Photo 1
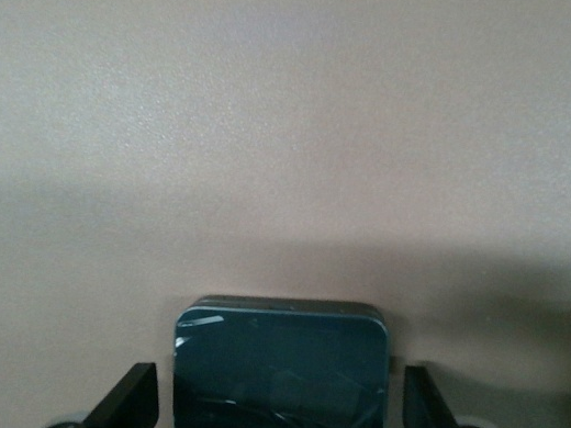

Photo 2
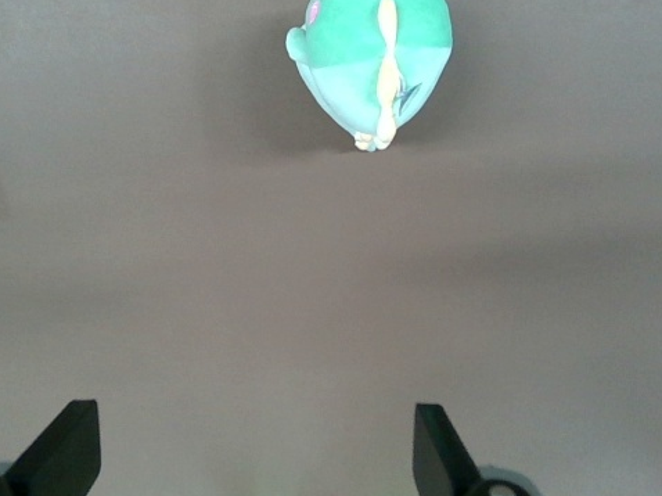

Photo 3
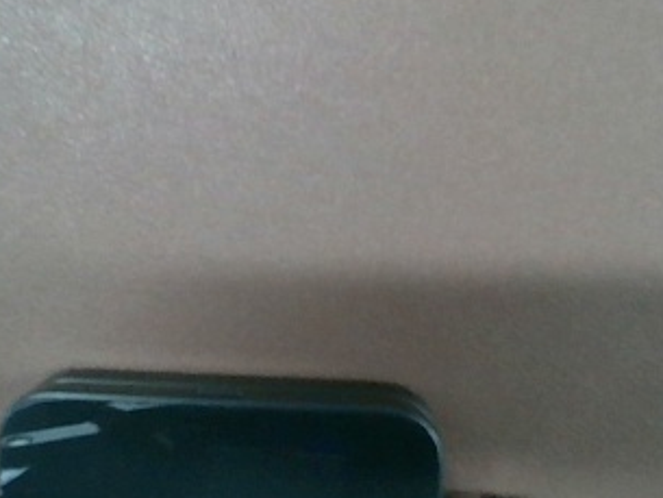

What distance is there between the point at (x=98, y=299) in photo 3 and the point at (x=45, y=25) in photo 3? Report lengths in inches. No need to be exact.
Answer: 2
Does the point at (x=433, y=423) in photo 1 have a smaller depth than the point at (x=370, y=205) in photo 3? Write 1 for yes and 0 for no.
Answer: 1
